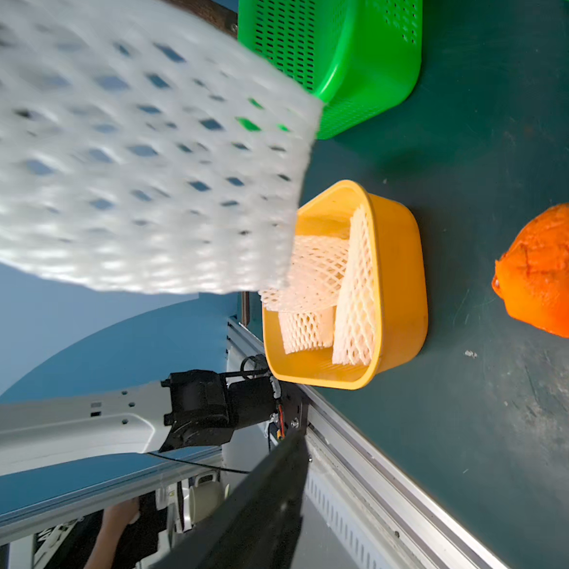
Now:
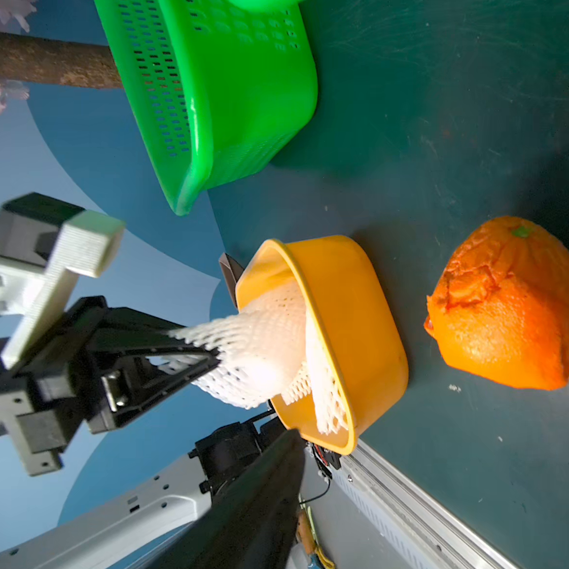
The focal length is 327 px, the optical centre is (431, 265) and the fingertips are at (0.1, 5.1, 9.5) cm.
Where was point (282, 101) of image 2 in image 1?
[384, 83]
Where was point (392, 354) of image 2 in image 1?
[419, 311]
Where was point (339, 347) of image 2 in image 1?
[386, 287]
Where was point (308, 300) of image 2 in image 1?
[373, 234]
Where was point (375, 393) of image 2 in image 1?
[400, 339]
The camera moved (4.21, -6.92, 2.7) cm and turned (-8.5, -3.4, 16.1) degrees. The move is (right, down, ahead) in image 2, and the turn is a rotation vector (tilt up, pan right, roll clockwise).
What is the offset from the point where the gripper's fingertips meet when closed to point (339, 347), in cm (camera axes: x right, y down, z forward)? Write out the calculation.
Match in image 1: (386, 287)
Lens distortion: small
With the camera's turn undone = (386, 287) rotated by (8.5, 3.4, -16.1) degrees = (407, 248)
Shift in y = 248 - 347 = -99 px
Pixels from centre = 248 - 265 = -17 px
Depth = (focal length × move down - pixels from centre × move ahead) / shift = (327 × (-6.92) - (-17) × 2.7) / (-99) = (-2262.84 - (-45.9)) / (-99) = -2216.94 / (-99) = 22.4 cm
Right of the camera ≈ -6.3 cm
Down from the camera ≈ 5.3 cm
Offset = (right, down, depth) - fingertips = (-6.3, 5.3, 22.4) - (0.1, 5.1, 9.5) = (-6.4, 0.2, 12.9) cm
Between the fingers? no
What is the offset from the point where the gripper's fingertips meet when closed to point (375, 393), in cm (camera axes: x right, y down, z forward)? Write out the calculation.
Match in image 1: (400, 339)
Lens distortion: small
With the camera's turn undone = (400, 339) rotated by (8.5, 3.4, -16.1) degrees = (434, 293)
Shift in y = 293 - 393 = -100 px
Pixels from centre = 293 - 265 = 28 px
Depth = (focal length × move down - pixels from centre × move ahead) / shift = (327 × (-6.92) - 28 × 2.7) / (-100) = (-2262.84 - 75.6) / (-100) = -2338.44 / (-100) = 23.4 cm
Right of the camera ≈ -4.0 cm
Down from the camera ≈ 8.5 cm
Offset = (right, down, depth) - fingertips = (-4.0, 8.5, 23.4) - (0.1, 5.1, 9.5) = (-4.1, 3.4, 13.9) cm
Between the fingers? no
